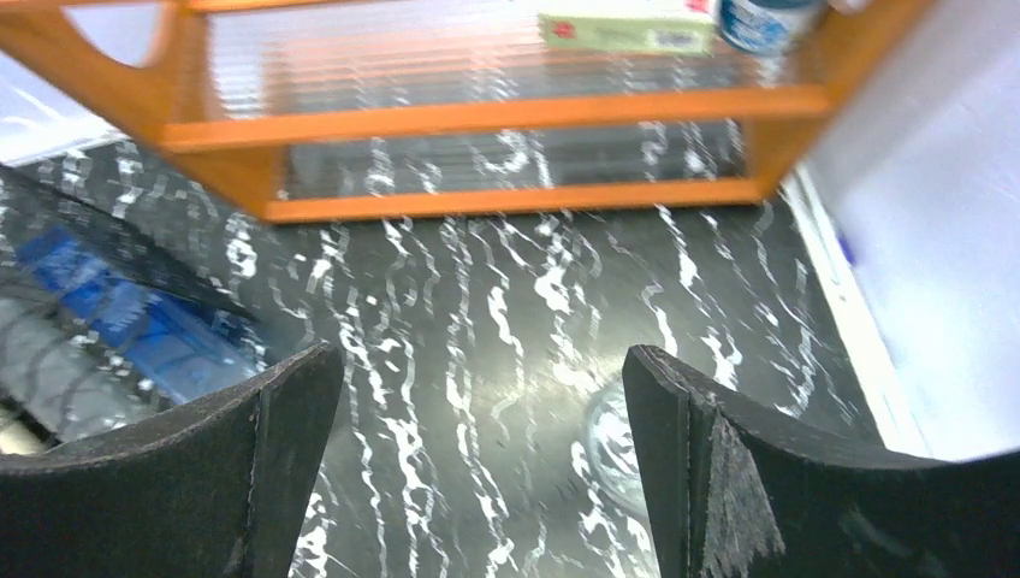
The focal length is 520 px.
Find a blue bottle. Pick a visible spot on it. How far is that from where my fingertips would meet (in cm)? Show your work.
Where the fingertips would meet: pixel (483, 356), depth ≈ 14.9 cm
Blue bottle: pixel (763, 24), depth ≈ 33.0 cm
Ahead = object depth − fingertip depth = 33.0 − 14.9 = 18.1 cm
Right of the fingertips ≈ 16.9 cm
Down from the fingertips ≈ -19.0 cm
Straight-line distance = √(ahead² + right² + down²) = √(18.1² + 16.9² + (-19.0)²) = 31.2 cm
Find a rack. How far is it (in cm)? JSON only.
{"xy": [306, 101], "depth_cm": 39.1}
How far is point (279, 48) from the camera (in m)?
0.399
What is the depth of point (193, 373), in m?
0.421
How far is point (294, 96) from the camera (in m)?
0.391
